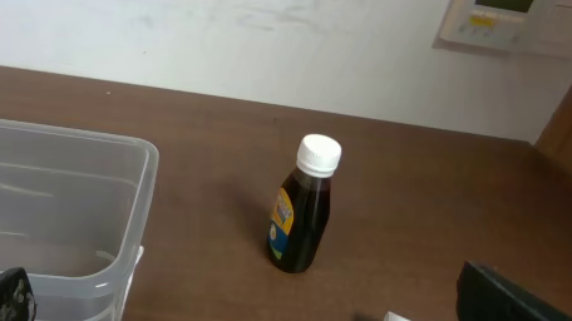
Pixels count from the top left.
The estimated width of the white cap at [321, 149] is 0.029m.
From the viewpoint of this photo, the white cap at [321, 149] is 0.294m away.
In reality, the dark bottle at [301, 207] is 0.039m wide.
